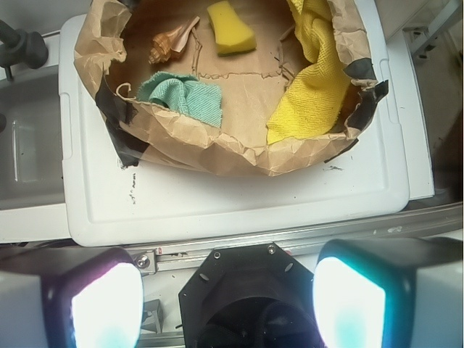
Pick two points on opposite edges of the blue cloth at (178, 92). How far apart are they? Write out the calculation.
Actual span ≈ 8.2 cm
Edges: (145, 81), (220, 107)
Span in the image = √((220 − 145)² + (107 − 81)²) = 79 px
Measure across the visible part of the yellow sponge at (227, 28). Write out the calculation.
Actual span ≈ 3.7 cm
Edges: (214, 31), (246, 24)
Span in the image = √((246 − 214)² + (31 − 24)²) = 33 px
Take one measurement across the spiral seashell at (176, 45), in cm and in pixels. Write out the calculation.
Actual span ≈ 3.0 cm
Edges: (170, 31), (180, 54)
Span in the image = √((180 − 170)² + (54 − 31)²) = 25 px
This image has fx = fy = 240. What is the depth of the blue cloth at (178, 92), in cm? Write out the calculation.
Depth = focal length × actual span ÷ span in the image = 240 × 8.2 ÷ 79 = 24.9 cm
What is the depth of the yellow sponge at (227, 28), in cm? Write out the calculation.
Depth = focal length × actual span ÷ span in the image = 240 × 3.7 ÷ 33 = 26.9 cm
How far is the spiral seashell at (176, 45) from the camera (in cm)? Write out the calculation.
Depth = focal length × actual span ÷ span in the image = 240 × 3.0 ÷ 25 = 28.8 cm
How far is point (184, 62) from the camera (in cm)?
28.9
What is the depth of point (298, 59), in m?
0.28
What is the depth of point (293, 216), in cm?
27.5
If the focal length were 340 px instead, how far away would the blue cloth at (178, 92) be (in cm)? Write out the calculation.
Depth = focal length × actual span ÷ span in the image = 340 × 8.2 ÷ 79 = 35.3 cm
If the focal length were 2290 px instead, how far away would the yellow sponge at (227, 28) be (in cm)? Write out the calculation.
Depth = focal length × actual span ÷ span in the image = 2290 × 3.7 ÷ 33 = 256.8 cm
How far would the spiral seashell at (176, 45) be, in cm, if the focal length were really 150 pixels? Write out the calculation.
Depth = focal length × actual span ÷ span in the image = 150 × 3.0 ÷ 25 = 18.0 cm
